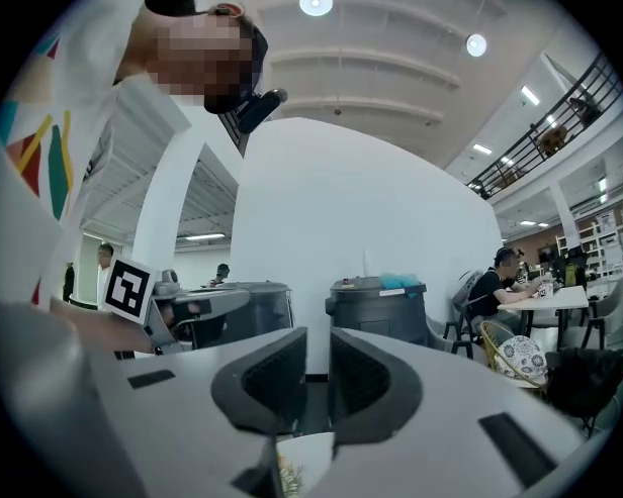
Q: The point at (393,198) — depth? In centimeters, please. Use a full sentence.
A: Relative to the camera, the point at (393,198) sits at a depth of 163.4 cm.
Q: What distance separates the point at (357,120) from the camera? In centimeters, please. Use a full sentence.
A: In camera coordinates, the point at (357,120) has a depth of 399.0 cm.
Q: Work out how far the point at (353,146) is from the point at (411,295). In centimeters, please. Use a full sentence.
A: The 3D distance between the point at (353,146) and the point at (411,295) comes to 202.9 cm.
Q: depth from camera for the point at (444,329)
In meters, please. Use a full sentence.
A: From where the picture was taken, the point at (444,329) is about 0.984 m away.
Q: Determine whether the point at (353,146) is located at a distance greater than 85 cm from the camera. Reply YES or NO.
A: YES.
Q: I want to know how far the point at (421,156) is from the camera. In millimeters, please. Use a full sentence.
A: In this image, the depth of the point at (421,156) is roughly 4341 mm.
